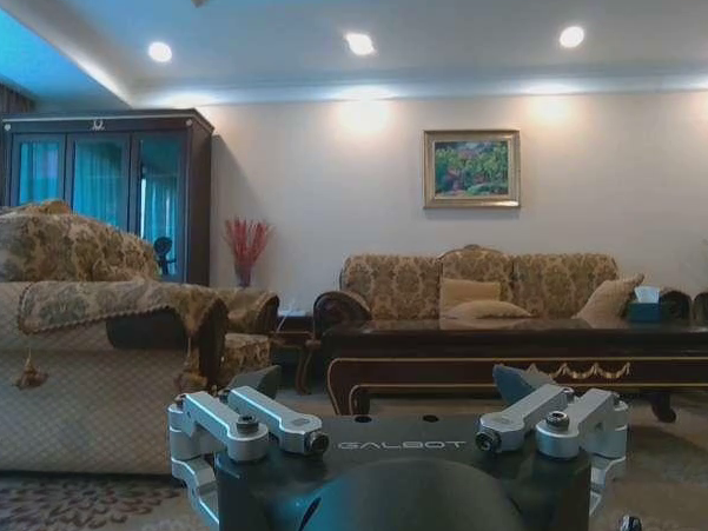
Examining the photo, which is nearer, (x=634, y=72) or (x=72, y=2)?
(x=72, y=2)

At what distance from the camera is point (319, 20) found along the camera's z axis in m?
3.260

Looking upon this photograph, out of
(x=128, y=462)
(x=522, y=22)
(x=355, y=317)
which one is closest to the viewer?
(x=128, y=462)

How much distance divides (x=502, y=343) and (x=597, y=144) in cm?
293.1

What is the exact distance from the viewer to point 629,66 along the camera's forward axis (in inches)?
148.88

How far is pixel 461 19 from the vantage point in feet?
10.620

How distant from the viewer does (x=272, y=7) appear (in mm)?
3114

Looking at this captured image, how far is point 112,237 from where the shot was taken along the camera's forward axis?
2.148 metres

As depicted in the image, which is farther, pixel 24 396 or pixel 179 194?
pixel 179 194

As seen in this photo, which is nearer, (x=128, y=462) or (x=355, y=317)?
(x=128, y=462)

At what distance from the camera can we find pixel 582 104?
12.554 feet

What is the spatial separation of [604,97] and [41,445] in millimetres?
4357

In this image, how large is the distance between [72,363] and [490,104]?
355.3cm

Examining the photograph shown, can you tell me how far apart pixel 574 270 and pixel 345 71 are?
8.020 ft

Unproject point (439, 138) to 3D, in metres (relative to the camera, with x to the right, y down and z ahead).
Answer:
(0.722, -1.059, 3.870)

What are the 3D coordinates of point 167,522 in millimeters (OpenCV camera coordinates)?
(-522, 723, 1300)

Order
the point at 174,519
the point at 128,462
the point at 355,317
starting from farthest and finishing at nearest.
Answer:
the point at 355,317 → the point at 128,462 → the point at 174,519

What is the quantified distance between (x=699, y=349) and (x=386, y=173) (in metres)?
2.715

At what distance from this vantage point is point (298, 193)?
3.933 meters

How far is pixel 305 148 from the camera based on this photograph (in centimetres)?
396.6

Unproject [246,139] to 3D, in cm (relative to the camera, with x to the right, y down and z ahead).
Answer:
(-91.4, -107.8, 400.9)

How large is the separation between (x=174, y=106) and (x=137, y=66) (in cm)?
40.7

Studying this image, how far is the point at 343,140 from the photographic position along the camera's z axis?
155.47 inches
